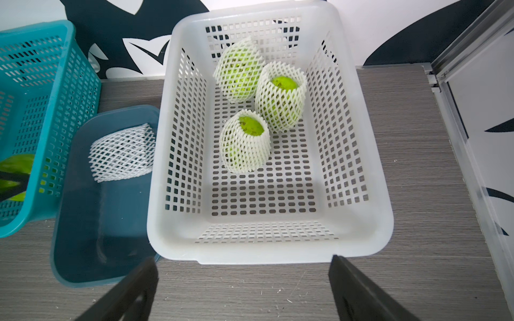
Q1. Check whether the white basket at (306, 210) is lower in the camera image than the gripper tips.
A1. No.

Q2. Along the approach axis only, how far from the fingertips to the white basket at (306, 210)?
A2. 162 mm.

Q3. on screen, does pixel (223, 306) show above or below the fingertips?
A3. Below.

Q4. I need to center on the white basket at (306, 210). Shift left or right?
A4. Right.

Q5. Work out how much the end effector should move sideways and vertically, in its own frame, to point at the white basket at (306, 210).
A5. Right by 91 mm, down by 103 mm.

